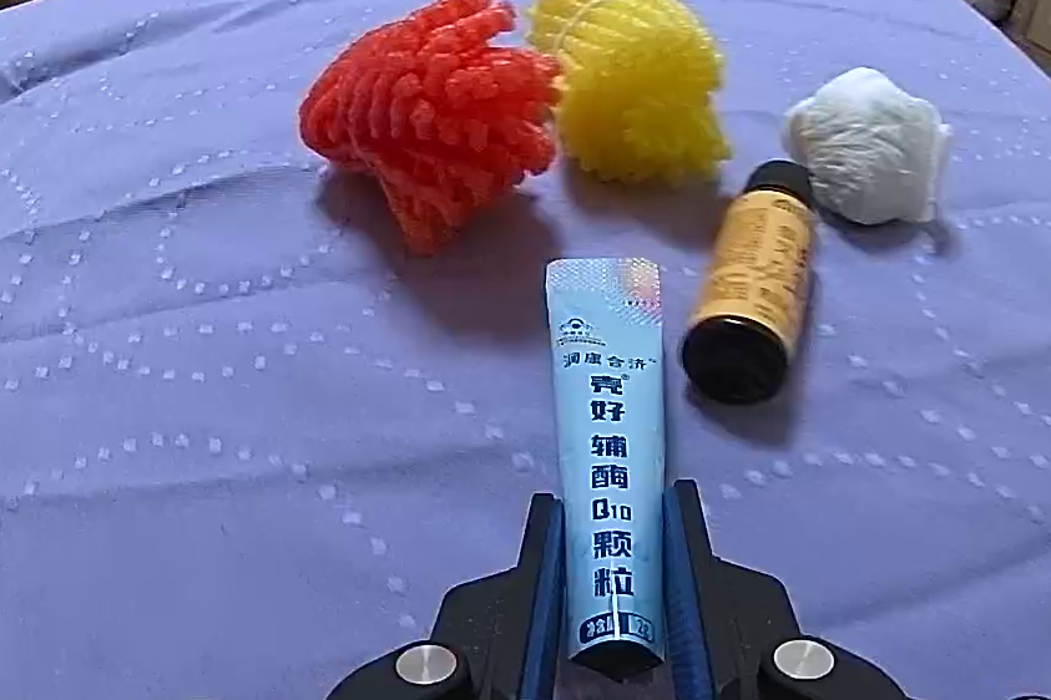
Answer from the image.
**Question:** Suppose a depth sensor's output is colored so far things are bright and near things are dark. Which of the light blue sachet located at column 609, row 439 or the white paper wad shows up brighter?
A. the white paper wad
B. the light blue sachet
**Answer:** A

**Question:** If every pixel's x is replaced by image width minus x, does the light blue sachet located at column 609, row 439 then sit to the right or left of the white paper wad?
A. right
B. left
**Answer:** A

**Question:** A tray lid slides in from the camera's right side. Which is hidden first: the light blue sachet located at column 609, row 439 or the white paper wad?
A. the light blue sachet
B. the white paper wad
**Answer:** B

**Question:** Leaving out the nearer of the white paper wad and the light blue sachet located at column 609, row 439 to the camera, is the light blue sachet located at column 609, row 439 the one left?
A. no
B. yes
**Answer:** A

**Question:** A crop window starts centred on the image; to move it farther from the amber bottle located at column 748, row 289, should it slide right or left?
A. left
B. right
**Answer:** A

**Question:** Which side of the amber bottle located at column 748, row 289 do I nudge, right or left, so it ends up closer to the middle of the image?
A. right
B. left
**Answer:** A

